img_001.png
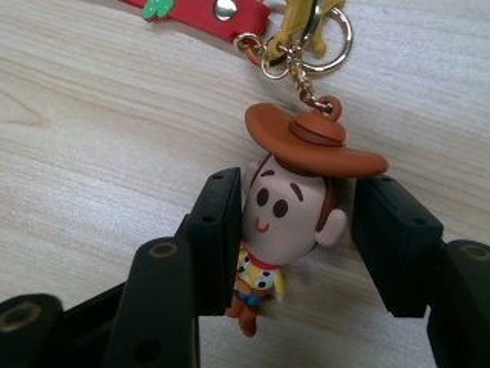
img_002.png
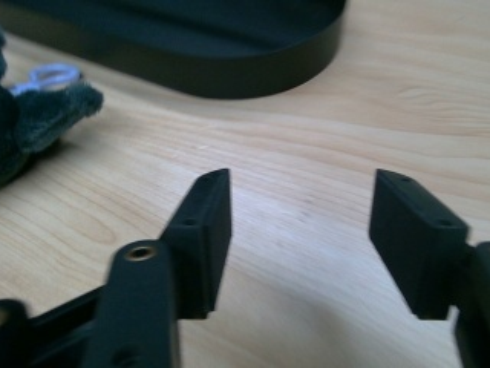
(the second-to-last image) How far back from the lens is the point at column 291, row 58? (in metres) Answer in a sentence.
I'd estimate 0.092 m.

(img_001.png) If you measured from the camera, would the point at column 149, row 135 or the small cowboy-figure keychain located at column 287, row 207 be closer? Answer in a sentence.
The small cowboy-figure keychain located at column 287, row 207 is closer.

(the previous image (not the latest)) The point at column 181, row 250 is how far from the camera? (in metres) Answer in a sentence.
It's roughly 0.069 m from the lens.

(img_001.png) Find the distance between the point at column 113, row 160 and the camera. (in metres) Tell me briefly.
Estimated at 0.121 m.

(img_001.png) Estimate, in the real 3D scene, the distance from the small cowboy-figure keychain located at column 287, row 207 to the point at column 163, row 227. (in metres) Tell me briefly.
Best guess: 0.055 m.

